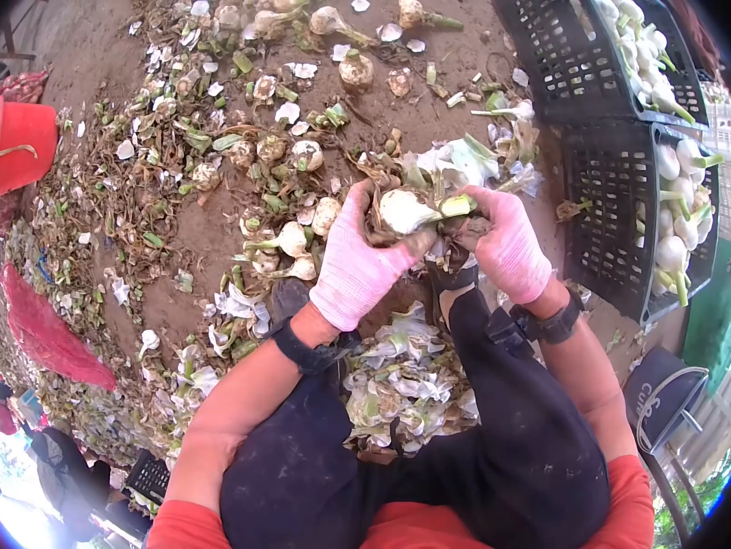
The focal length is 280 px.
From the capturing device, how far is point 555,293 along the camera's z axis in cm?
21.1

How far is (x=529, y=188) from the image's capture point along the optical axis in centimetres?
41.4

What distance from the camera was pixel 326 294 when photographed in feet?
0.775

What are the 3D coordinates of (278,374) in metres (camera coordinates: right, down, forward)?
(-0.082, 0.096, 0.247)

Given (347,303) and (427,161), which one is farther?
(427,161)

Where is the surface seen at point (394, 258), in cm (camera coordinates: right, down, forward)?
(2.4, -1.3, 22.9)

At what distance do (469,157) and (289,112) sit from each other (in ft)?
0.952

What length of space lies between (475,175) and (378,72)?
0.221 m

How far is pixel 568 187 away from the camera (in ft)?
1.359

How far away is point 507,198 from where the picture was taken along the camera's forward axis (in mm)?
215

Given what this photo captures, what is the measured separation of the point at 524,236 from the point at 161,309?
677mm

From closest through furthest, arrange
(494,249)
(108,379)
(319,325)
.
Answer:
(494,249) < (319,325) < (108,379)

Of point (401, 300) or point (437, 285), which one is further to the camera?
point (401, 300)

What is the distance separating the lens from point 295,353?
0.783 ft

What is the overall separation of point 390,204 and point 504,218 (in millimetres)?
101

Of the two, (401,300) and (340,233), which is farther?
(401,300)

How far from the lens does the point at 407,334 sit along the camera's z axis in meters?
0.483

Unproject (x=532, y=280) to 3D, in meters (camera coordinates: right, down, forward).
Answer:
(0.143, 0.005, 0.209)

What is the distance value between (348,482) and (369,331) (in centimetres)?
32.7

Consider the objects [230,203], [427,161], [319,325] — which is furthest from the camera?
[230,203]

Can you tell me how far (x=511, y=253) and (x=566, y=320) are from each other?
0.089 metres

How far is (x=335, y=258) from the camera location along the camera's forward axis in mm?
238

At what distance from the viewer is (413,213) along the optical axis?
0.792 ft
